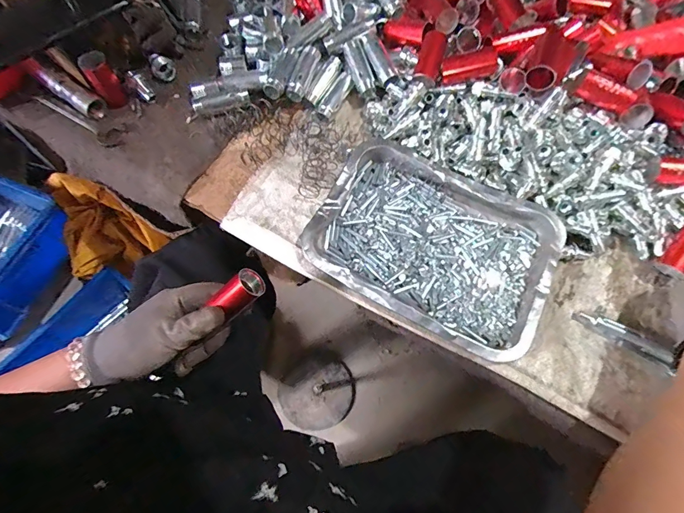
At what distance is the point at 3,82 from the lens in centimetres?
44.8

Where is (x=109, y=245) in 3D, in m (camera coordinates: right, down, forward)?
(-0.527, -0.025, 0.865)

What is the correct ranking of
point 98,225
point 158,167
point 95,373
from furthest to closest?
1. point 98,225
2. point 158,167
3. point 95,373

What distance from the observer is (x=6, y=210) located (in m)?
0.86

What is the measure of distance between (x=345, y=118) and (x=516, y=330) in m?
0.33

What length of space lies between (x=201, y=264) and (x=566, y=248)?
48.0 centimetres

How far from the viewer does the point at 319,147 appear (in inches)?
18.58

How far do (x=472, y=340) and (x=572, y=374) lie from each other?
11.4cm

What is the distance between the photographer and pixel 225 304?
1.169ft

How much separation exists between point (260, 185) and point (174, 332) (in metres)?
0.19

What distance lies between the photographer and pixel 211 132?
474 mm

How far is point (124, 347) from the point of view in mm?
350

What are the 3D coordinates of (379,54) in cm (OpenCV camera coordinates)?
(4.8, -26.2, 49.4)

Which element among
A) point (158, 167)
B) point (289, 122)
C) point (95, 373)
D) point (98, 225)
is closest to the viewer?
point (95, 373)

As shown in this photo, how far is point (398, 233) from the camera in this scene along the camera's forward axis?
0.43 meters

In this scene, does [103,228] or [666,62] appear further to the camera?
[103,228]

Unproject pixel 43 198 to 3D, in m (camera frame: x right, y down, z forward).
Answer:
(-0.642, -0.125, 0.818)

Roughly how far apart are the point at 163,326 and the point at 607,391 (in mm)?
440

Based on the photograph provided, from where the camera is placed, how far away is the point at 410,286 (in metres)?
0.41

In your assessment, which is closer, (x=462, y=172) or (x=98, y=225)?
(x=462, y=172)

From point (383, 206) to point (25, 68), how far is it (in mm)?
435

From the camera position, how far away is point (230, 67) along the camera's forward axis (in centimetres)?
50.1

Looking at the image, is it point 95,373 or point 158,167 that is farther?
point 158,167
